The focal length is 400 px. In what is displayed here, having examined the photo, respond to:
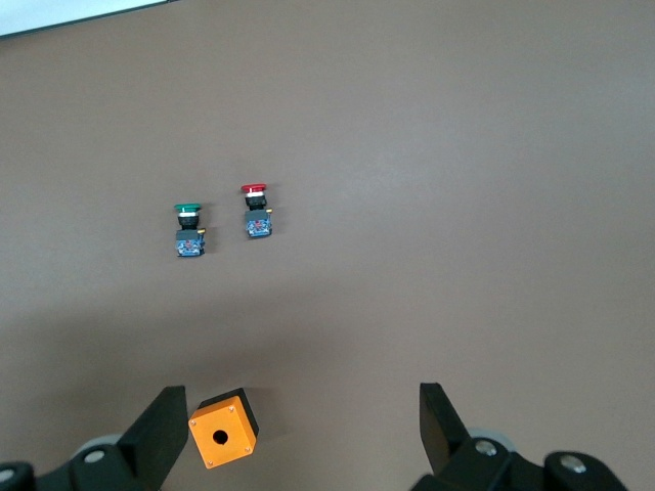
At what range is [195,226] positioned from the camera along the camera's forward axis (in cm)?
59.4

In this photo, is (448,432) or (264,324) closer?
(448,432)

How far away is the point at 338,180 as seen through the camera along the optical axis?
1.985ft

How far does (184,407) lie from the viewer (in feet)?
0.493

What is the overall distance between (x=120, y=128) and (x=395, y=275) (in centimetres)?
47.6

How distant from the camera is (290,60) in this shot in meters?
0.591

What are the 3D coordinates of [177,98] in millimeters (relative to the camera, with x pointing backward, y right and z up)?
(-593, -229, 224)

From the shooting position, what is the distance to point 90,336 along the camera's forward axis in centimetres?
61.6

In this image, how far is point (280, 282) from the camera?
0.615 meters

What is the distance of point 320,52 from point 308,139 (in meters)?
0.130

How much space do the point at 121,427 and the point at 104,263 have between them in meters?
0.263

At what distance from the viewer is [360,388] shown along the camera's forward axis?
2.063 ft

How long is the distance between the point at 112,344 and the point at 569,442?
2.467ft

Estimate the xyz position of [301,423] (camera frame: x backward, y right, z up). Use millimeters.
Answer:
(-631, -46, -283)

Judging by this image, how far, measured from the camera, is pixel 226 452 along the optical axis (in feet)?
1.864

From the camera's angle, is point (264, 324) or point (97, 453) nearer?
point (97, 453)

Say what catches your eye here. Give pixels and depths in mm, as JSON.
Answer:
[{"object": "orange box", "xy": [222, 428], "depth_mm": 566}]
